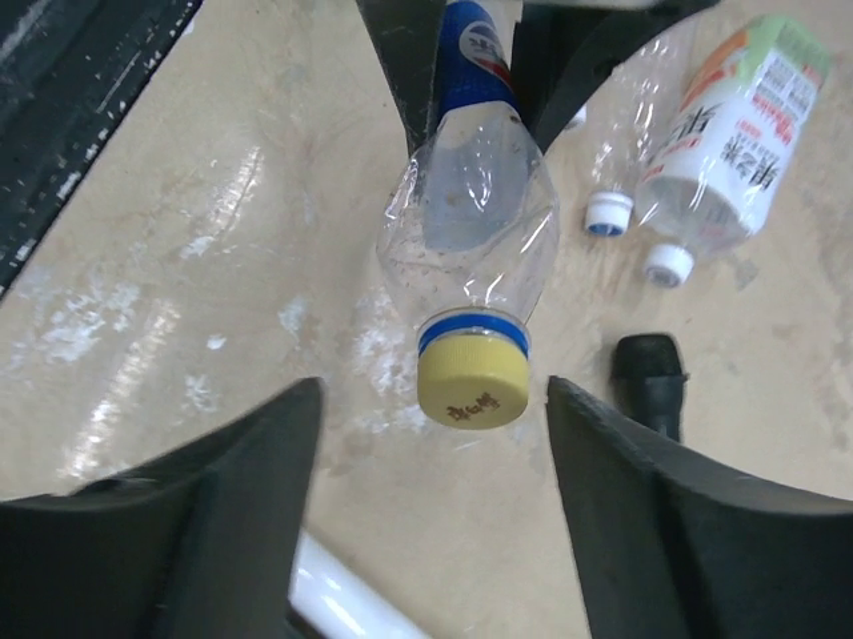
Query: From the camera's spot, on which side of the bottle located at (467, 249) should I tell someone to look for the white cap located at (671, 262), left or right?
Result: right
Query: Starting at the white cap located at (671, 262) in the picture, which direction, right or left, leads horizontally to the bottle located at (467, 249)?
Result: left
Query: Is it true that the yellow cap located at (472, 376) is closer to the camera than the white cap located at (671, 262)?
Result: yes
